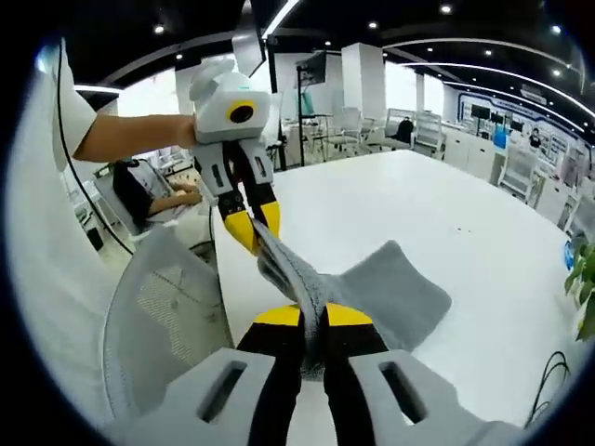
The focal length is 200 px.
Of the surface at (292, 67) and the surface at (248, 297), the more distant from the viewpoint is the surface at (292, 67).
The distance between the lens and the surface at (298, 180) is 0.774 m.
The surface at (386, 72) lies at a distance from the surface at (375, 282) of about 6.156 m.
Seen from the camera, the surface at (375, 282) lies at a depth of 0.318 m.
